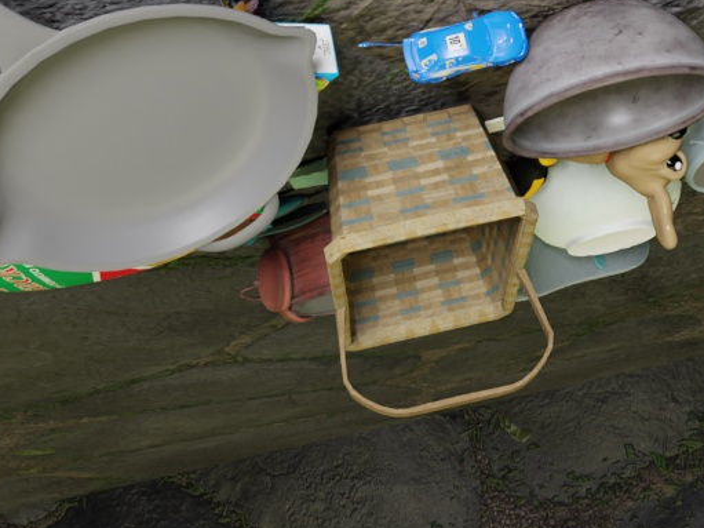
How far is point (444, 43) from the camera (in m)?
0.73
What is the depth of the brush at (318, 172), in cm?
96.8
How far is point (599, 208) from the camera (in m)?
1.09
